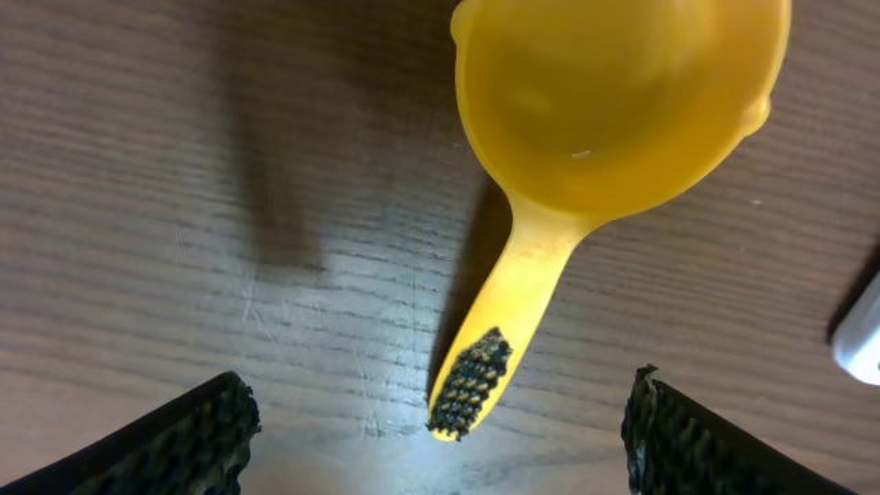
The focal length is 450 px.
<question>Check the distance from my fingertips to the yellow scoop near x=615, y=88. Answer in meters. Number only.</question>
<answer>0.092</answer>
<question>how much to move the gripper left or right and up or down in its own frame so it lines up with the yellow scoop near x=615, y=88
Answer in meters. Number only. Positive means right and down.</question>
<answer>0.046, -0.058</answer>
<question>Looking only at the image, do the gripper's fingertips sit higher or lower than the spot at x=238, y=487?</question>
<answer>higher</answer>
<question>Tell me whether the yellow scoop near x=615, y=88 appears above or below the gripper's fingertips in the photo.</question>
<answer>above</answer>
